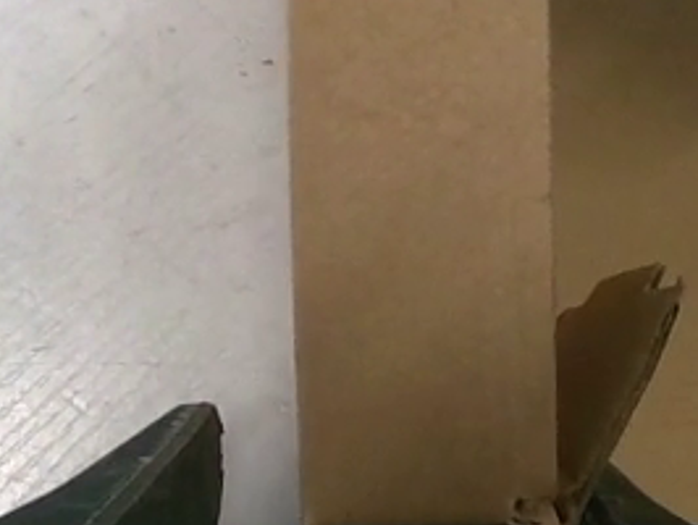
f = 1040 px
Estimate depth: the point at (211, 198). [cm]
about 18.3 cm
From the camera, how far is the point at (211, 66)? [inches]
about 7.5 in
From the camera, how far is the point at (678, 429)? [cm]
about 18.9 cm
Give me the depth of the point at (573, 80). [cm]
about 19.9 cm
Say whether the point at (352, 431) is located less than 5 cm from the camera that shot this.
no
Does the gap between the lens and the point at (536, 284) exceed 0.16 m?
no
